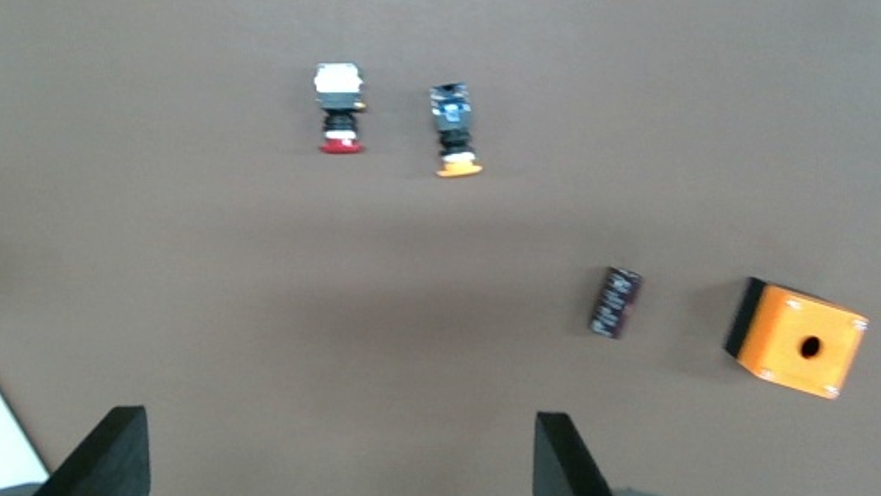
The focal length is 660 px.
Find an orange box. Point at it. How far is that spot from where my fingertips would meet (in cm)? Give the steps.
Where the fingertips would meet: pixel (347, 428), depth: about 16.4 cm
Orange box: pixel (791, 337), depth: about 56.9 cm
Forward = object depth - fingertip depth = 56.9 - 16.4 = 40.5 cm
Right of the fingertips: about 35.7 cm
Down from the fingertips: about 7.1 cm
Distance = sqrt(forward^2 + right^2 + down^2) = sqrt(40.5^2 + 35.7^2 + 7.1^2) = 54.5 cm
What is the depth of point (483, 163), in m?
0.615
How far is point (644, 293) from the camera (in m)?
0.628
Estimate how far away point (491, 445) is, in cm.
65.3
